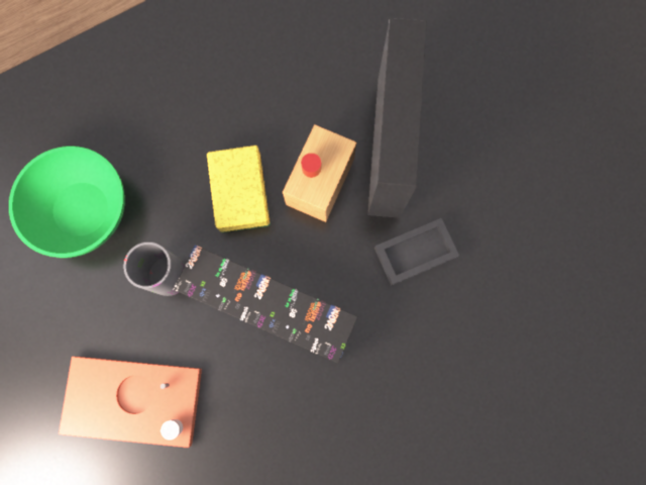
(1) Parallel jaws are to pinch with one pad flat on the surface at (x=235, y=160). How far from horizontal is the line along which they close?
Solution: Approximately 90 deg
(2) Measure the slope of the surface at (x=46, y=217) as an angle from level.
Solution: Approximately 36 deg
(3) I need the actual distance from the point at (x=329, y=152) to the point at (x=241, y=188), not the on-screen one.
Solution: Approximately 10.8cm
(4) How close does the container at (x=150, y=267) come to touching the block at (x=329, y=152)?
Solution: Approximately 13.5cm
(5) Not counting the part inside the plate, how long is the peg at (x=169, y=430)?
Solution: Approximately 1.8cm
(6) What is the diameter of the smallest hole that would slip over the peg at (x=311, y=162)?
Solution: Approximately 2.2cm
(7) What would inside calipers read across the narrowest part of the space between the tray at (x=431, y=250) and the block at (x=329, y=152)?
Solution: Approximately 6.4cm
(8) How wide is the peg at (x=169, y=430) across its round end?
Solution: Approximately 1.9cm
